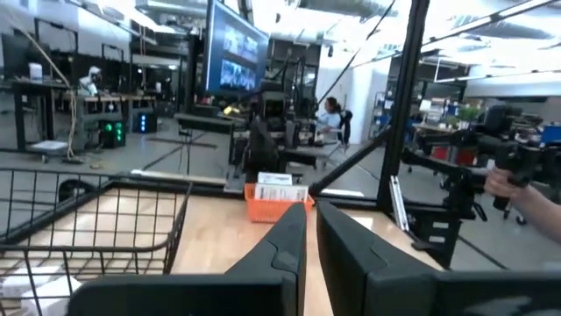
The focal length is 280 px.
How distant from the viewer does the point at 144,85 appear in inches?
182.25

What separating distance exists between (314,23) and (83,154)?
3832mm

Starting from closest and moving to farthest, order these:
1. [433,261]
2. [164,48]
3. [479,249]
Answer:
[433,261] → [479,249] → [164,48]

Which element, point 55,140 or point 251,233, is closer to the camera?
point 251,233

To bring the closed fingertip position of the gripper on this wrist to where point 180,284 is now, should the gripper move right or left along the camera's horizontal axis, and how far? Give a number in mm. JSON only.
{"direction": "left", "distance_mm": 23}

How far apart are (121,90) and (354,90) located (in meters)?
3.695

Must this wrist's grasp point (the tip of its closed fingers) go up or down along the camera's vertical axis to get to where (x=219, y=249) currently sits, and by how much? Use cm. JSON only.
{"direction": "down", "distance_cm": 13.3}

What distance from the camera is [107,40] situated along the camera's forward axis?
4320mm

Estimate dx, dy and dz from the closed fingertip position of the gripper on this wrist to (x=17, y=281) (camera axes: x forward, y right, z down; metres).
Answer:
(0.192, -0.295, 0.109)

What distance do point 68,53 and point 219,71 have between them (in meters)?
3.531

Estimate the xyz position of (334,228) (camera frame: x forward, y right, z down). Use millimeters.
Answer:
(82, 15, 19)

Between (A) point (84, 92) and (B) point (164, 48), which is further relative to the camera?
(B) point (164, 48)

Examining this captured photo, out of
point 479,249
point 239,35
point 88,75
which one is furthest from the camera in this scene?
point 88,75

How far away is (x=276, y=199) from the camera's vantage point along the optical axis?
24.39 inches

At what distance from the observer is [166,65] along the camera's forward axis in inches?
184.78

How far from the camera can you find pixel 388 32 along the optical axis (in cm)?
436.4

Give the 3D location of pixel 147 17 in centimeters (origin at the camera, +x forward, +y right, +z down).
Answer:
(455.1, -218.9, -231.7)

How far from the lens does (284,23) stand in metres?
4.470

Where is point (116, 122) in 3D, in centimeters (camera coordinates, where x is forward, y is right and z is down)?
(411.0, -243.2, -56.6)

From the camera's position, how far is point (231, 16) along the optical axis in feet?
4.362

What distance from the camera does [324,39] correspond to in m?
4.589

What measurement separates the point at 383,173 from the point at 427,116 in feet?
14.543

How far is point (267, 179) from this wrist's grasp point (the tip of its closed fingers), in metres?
0.587

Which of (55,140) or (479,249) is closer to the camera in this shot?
(479,249)

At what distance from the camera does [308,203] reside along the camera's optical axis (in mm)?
630

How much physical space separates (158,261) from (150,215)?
166 millimetres

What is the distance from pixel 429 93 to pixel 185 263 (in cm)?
508.1
